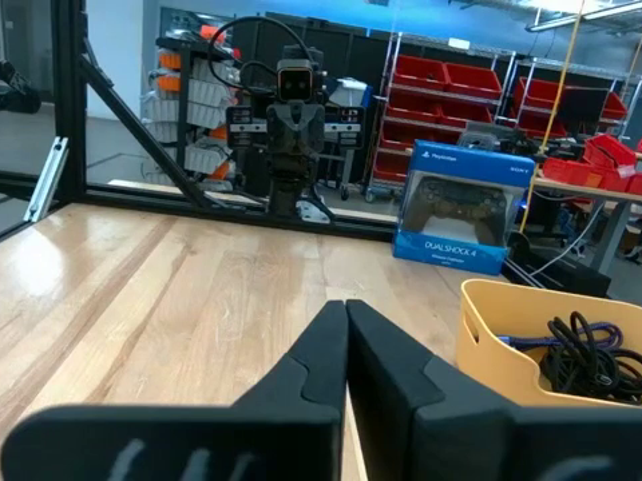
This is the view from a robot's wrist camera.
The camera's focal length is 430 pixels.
From the lens, the surface at (595, 132) is about 3.745 metres away.
From the lens, the surface at (425, 112) is about 3.981 metres away.
From the lens, the surface at (557, 330) is about 0.390 metres away.
From the lens, the surface at (273, 215) is about 0.750 metres away.
From the lens, the surface at (252, 369) is about 0.375 metres away.
